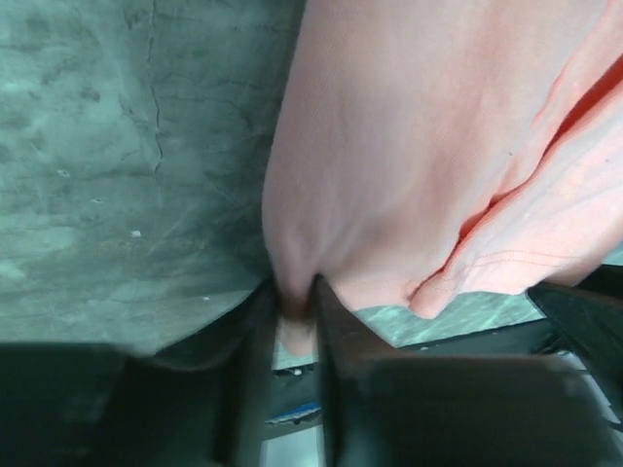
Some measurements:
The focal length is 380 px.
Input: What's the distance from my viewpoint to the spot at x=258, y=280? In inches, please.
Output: The spot at x=258, y=280 sits about 5.8 in away.
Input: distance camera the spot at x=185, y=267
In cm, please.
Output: 12.7 cm, roughly.
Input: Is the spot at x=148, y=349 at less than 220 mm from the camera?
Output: yes
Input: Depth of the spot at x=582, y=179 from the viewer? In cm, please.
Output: Estimated at 15.7 cm.
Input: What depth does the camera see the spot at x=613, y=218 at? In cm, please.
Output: I'd estimate 19.2 cm.
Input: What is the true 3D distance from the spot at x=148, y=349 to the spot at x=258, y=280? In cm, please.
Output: approx 5.7 cm
